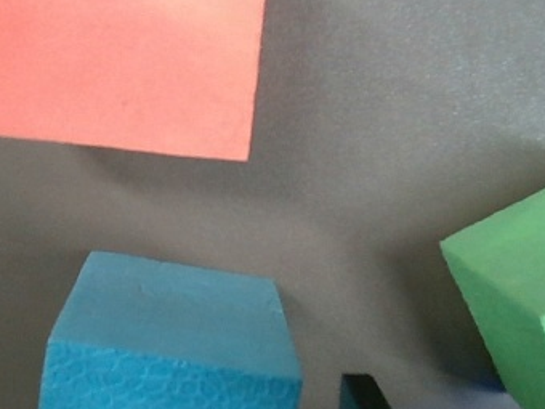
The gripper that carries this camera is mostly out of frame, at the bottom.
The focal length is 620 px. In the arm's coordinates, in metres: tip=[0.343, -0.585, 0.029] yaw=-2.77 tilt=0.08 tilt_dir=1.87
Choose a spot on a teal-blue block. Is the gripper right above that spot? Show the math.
Teal-blue block: pixel (161, 404)
Spot straight below the gripper: (158, 405)
Offset right in the image: about 0.003 m
Offset up in the image: about 0.015 m
Image right, in the arm's axes = (cos(yaw), sin(yaw)) = (cos(-2.77), sin(-2.77)) = (-0.932, -0.363)
Image up, in the arm's axes = (-sin(yaw), cos(yaw)) = (0.363, -0.932)
Move = offset right * image right + offset up * image up = 0.003 * (-0.932, -0.363) + 0.015 * (0.363, -0.932) = (0.003, -0.015) m
Goal = tip + move = (0.343, -0.585) + (0.003, -0.015) = (0.346, -0.600) m
Distance to move = sqrt(0.003^2 + (-0.015)^2) = 0.015 m
Lined up (within 0.02 m)? 0.015 < 0.02, so yes
